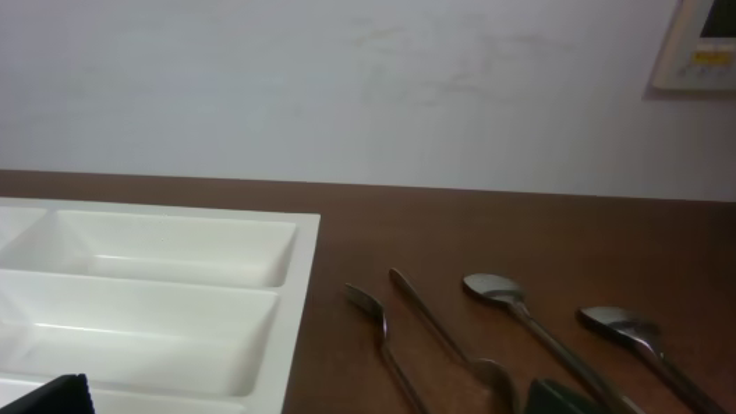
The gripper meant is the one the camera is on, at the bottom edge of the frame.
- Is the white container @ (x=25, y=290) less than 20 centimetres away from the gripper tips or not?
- No
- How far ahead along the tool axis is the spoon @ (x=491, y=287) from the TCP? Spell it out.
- Twenty-eight centimetres
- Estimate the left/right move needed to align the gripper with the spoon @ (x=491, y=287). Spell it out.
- Seventeen centimetres right
